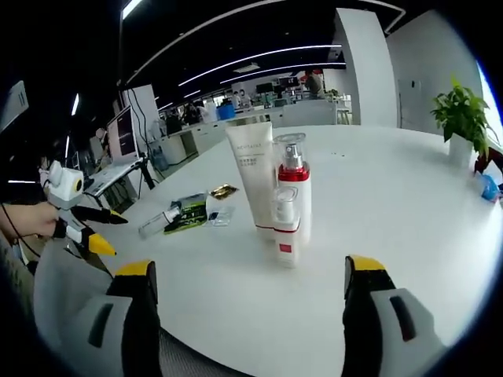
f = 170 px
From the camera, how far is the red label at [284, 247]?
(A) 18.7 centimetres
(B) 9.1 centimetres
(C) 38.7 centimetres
(A) 18.7 centimetres
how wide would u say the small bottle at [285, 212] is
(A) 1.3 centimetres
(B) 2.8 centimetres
(B) 2.8 centimetres
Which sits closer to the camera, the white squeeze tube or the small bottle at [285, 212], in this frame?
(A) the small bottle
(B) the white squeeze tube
(A) the small bottle
